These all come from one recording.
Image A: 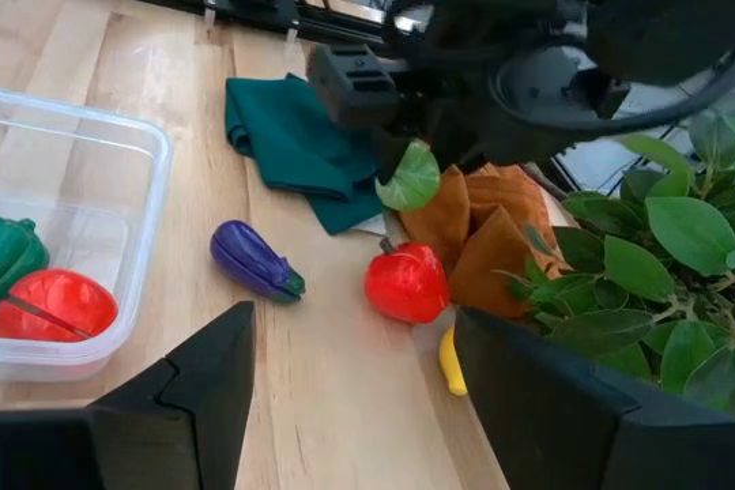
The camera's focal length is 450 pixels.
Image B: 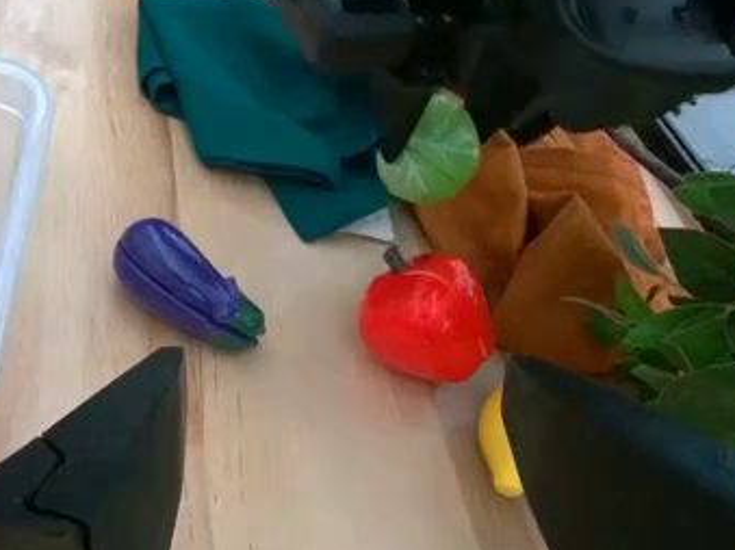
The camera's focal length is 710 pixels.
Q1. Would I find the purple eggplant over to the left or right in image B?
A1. left

